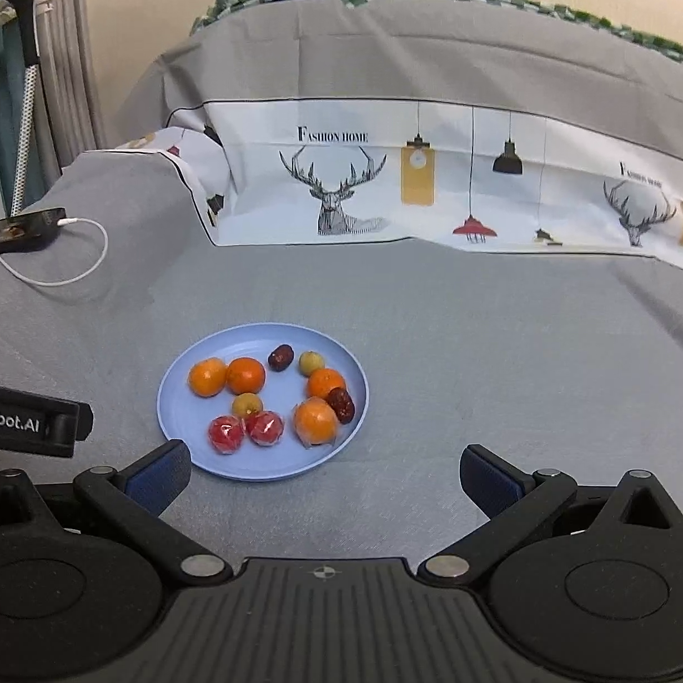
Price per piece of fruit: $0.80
Operator: Tell me the width of the oranges at pixel <245, 374> in the real world. I need it in mm. No need to be exact. Answer in a sentence.
Robot: In reality, the oranges at pixel <245, 374> are 38mm wide.
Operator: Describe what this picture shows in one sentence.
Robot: A black robot gripper faces a light blue plate of small round fruits and dates on a grey cloth, with a printed fabric border behind it.
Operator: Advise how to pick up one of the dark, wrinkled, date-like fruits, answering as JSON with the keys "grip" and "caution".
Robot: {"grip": "close the jaws gently across its narrow sides", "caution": "avoid squashing it or knocking the fruits beside it"}
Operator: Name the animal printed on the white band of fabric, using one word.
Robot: Deer
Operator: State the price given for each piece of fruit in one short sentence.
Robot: Each piece of fruit costs $0.80.
Operator: Measure the straight-line distance from the oranges at pixel <245, 374> to the plate at pixel <269, 467>. I need it in mm. No need to be exact. Answer in a sentence.
Robot: The Euclidean distance from the oranges at pixel <245, 374> to the plate at pixel <269, 467> measures 94mm.
